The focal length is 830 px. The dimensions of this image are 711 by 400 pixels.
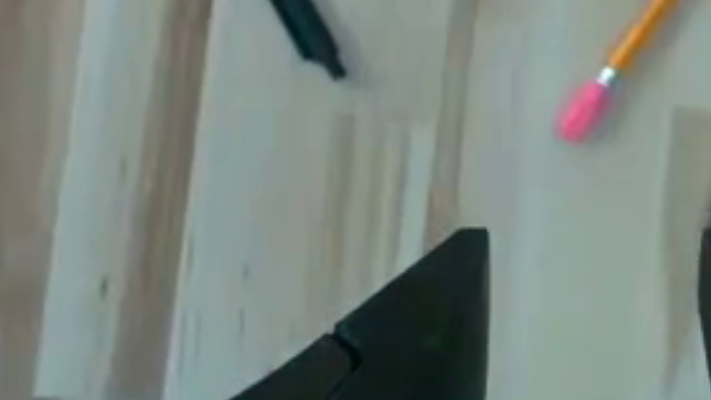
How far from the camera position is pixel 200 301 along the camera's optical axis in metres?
0.329

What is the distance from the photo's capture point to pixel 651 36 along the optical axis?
1.027 ft

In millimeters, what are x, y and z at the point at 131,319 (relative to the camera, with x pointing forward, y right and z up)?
(331, -79, -43)

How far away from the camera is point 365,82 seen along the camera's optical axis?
1.051 feet

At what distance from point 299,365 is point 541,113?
0.262 metres

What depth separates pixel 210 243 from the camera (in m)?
0.327

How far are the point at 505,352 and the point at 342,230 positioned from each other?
80 millimetres

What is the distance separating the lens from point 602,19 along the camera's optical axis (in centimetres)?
31.4

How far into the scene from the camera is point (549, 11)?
315mm

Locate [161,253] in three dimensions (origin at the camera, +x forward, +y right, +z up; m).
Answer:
(0.328, -0.069, -0.019)

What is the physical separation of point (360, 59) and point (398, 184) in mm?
50

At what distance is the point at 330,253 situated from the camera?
0.326 m

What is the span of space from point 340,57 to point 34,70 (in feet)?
0.357

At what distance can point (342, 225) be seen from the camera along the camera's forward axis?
325 millimetres

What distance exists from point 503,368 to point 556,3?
0.477 feet

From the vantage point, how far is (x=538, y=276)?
1.059ft

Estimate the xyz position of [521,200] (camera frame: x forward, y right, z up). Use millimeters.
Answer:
(321, 65, 0)

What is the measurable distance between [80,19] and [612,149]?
206 millimetres
